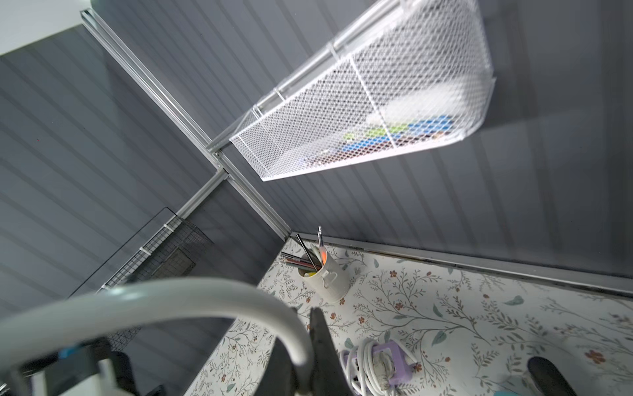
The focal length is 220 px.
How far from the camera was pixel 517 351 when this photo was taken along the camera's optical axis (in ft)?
1.07

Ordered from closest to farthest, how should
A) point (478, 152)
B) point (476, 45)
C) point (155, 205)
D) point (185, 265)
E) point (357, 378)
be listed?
point (476, 45), point (478, 152), point (357, 378), point (185, 265), point (155, 205)

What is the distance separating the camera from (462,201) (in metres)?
0.39

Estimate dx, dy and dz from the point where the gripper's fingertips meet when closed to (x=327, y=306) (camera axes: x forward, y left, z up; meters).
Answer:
(0.494, -0.055, -0.227)

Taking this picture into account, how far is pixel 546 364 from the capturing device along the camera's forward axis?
264 millimetres

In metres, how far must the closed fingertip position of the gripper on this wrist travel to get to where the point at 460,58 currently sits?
0.22

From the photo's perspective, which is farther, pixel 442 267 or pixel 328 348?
pixel 442 267

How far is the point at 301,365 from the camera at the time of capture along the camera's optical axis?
2.59 inches

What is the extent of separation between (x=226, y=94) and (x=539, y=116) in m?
0.58

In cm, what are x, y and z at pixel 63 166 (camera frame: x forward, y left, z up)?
(60.5, 66.4, 7.1)

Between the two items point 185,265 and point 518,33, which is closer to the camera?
point 518,33

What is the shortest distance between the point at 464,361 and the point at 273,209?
0.74m

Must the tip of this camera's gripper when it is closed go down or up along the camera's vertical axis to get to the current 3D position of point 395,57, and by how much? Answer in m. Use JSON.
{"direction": "up", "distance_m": 0.152}

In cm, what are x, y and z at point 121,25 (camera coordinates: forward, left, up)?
(61.9, 51.8, 44.0)

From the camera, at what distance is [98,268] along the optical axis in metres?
0.63

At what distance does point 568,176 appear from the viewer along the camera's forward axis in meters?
0.28

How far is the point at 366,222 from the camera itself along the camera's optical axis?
0.61 metres

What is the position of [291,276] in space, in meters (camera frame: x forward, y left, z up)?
(0.769, 0.054, -0.264)

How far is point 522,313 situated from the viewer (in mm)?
350

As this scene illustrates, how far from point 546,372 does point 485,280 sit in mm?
163

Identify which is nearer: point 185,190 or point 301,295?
point 301,295

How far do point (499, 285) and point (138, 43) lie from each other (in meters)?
1.02

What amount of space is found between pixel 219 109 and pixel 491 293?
735 mm

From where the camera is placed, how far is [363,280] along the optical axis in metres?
0.58

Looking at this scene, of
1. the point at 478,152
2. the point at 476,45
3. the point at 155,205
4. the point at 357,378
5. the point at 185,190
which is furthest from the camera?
the point at 185,190

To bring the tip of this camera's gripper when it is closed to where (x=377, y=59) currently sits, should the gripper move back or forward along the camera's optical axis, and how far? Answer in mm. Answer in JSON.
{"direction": "forward", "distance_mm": 87}

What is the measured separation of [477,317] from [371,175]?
297 millimetres
